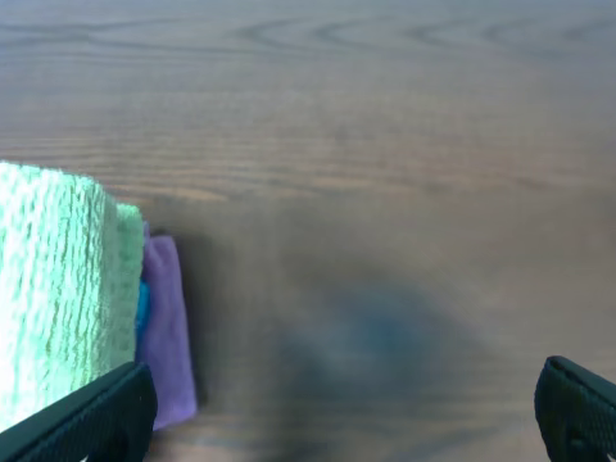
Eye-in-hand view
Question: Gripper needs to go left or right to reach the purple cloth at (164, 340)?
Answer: My answer: left.

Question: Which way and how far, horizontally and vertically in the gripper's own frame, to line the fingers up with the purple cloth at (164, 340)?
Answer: It's 9.7 centimetres left and 8.5 centimetres down.

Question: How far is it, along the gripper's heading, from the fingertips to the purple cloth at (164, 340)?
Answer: About 11.1 centimetres, forward only.

